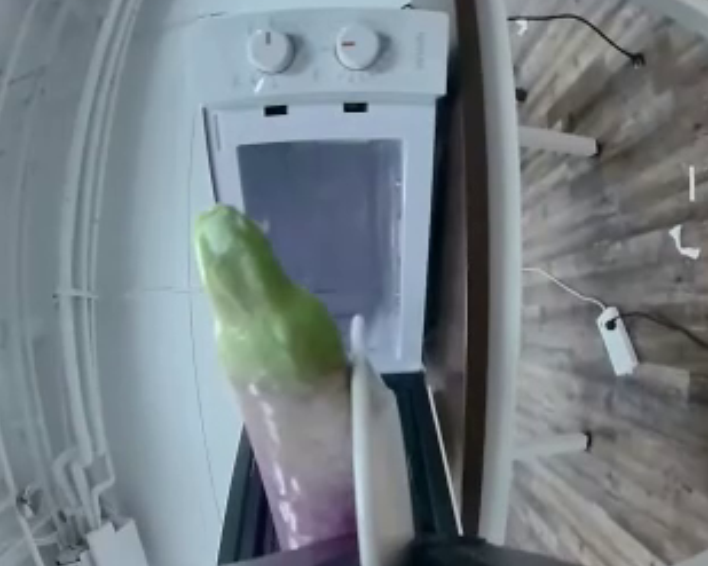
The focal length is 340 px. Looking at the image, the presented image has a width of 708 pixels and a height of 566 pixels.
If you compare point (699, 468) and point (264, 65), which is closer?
point (264, 65)

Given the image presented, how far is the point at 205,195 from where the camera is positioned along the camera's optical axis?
2.543 metres

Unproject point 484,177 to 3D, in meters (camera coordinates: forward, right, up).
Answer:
(0.321, 0.123, 0.106)

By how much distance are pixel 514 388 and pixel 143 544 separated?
11.617 feet

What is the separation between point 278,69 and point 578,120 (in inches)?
52.67

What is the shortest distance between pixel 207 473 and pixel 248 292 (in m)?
2.913

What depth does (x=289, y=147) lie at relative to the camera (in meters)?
0.393

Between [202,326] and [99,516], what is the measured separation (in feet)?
5.352

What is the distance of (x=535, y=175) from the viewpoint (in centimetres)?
152.6

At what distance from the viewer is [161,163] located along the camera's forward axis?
2.565 metres

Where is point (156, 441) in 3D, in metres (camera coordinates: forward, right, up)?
(2.378, -1.591, -1.163)

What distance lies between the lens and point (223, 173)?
0.362 meters

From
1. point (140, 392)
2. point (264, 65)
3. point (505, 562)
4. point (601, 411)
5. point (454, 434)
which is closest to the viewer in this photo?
point (505, 562)

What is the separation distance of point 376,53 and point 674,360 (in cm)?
99.2

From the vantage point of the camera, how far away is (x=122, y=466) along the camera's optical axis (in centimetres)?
234.9

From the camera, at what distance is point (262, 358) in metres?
0.098

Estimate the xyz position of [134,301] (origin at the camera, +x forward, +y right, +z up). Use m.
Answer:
(2.474, -1.677, -0.083)

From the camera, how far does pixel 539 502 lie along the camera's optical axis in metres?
1.289

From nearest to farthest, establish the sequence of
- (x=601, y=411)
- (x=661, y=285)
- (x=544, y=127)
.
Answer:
1. (x=661, y=285)
2. (x=601, y=411)
3. (x=544, y=127)

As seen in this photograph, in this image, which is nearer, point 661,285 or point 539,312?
point 661,285

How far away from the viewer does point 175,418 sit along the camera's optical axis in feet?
7.860

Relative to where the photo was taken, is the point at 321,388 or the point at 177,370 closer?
the point at 321,388

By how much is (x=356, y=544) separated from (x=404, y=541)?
1.5 centimetres
